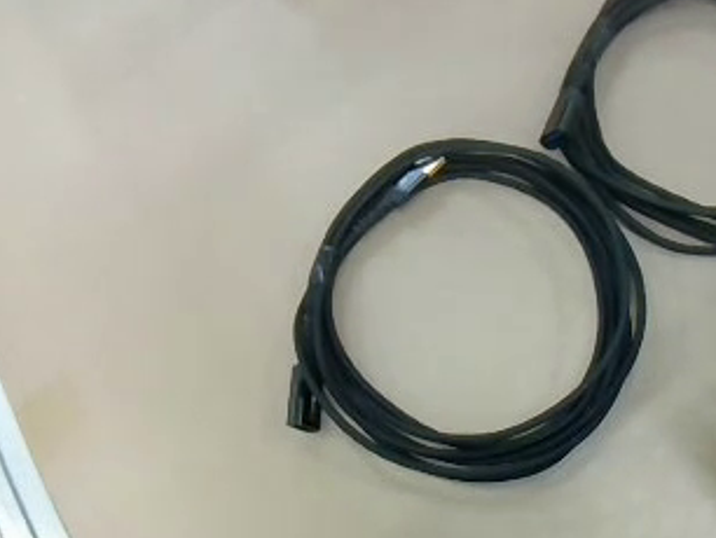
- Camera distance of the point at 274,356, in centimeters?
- around 42.6 cm
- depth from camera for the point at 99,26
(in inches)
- around 22.9 in
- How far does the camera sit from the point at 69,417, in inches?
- around 17.8 in
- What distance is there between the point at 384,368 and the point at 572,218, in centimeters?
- around 11.5 cm
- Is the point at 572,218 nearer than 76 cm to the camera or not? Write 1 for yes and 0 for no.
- 1
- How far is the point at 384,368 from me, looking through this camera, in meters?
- around 0.404 m
